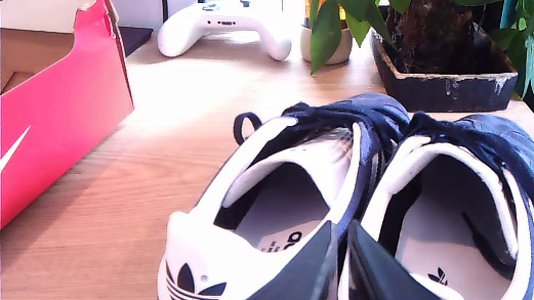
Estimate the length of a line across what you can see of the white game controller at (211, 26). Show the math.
Real span ≈ 14.6 cm
Edges: (162, 25), (286, 29)
Apparent span = √((286 - 162)² + (29 - 25)²) = 124 px
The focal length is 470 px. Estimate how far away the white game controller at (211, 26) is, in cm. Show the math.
Distance from the camera = focal length × real span / apparent span = 470 × 14.6 / 124 = 55.3 cm
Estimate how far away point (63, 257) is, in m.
0.289
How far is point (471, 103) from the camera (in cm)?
45.5
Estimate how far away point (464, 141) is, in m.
0.237
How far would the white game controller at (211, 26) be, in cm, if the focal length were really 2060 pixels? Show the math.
Distance from the camera = focal length × real span / apparent span = 2060 × 14.6 / 124 = 242.5 cm
